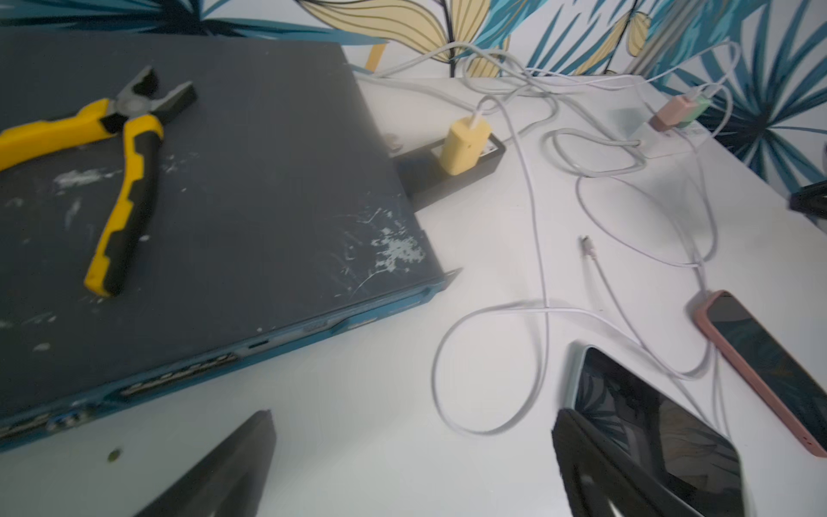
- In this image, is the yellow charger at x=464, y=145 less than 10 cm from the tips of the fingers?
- no
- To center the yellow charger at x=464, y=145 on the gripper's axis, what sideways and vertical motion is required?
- right by 5.1 cm, up by 5.2 cm
